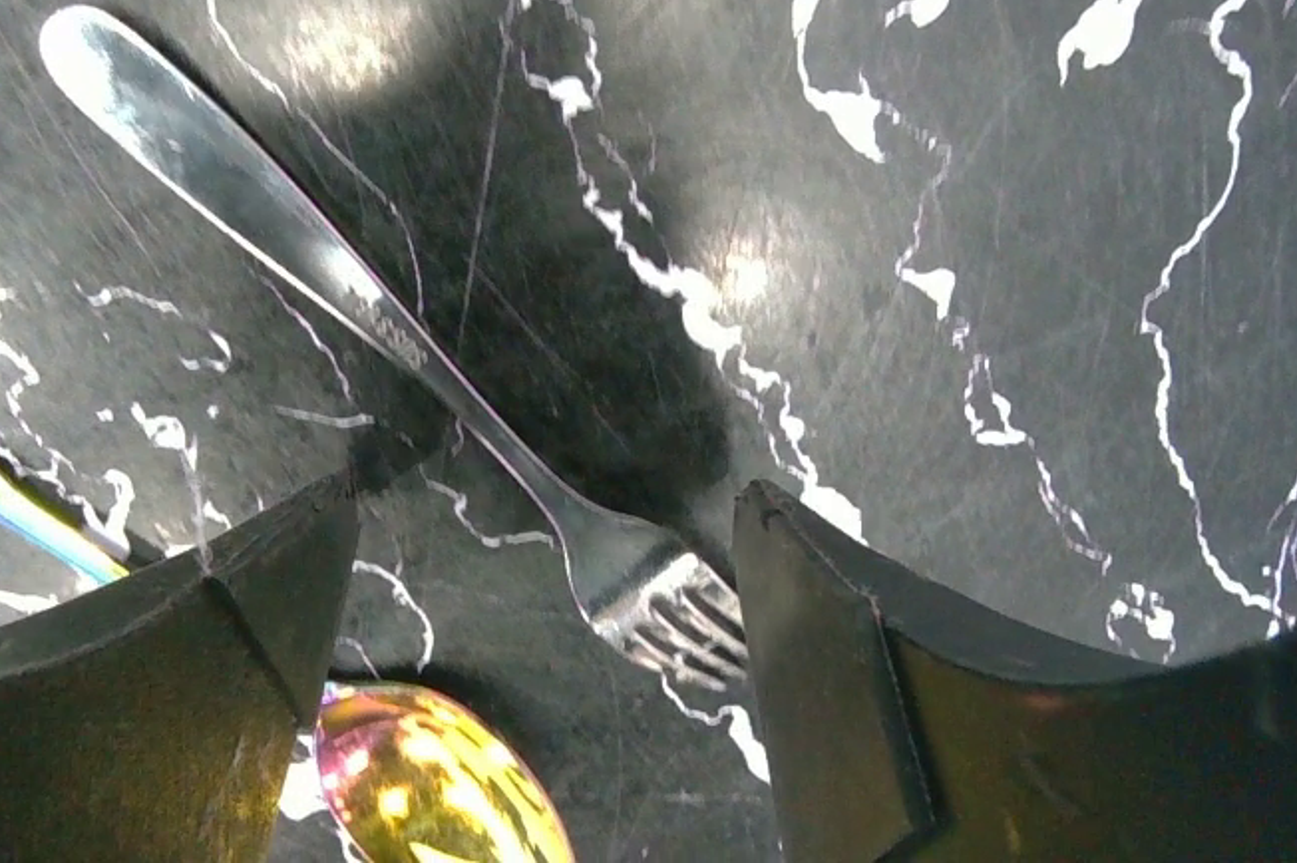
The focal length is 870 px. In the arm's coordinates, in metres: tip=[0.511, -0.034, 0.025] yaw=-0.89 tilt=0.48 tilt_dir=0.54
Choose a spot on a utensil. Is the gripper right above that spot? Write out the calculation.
Utensil: pixel (432, 792)
Where the gripper would land: (537, 472)
Gap right in the image ≈ -0.022 m
Gap up in the image ≈ -0.061 m
Image right, in the arm's axes = (cos(yaw), sin(yaw)) = (cos(-0.89), sin(-0.89)) = (0.629, -0.777)
Image up, in the arm's axes = (-sin(yaw), cos(yaw)) = (0.777, 0.629)
Move = gap right × image right + gap up × image up = -0.022 × (0.629, -0.777) + (-0.061) × (0.777, 0.629) = (-0.061, -0.021) m
Target = tip + move = (0.511, -0.034) + (-0.061, -0.021) = (0.450, -0.055) m
Length of the move = √((-0.061)² + (-0.021)²) = 0.065 m
Lined up (within 0.02 m)? 0.065 ≥ 0.02, so no
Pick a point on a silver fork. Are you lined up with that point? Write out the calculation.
Silver fork: pixel (655, 603)
Where the gripper would land: (537, 472)
Gap right in the image ≈ 0.022 m
Gap up in the image ≈ -0.030 m
Image right, in the arm's axes = (cos(yaw), sin(yaw)) = (cos(-0.89), sin(-0.89)) = (0.629, -0.777)
Image up, in the arm's axes = (-sin(yaw), cos(yaw)) = (0.777, 0.629)
Move = gap right × image right + gap up × image up = 0.022 × (0.629, -0.777) + (-0.030) × (0.777, 0.629) = (-0.009, -0.036) m
Target = tip + move = (0.511, -0.034) + (-0.009, -0.036) = (0.502, -0.070) m
Length of the move = √((-0.009)² + (-0.036)²) = 0.037 m
Lined up (within 0.02 m)? 0.037 ≥ 0.02, so no
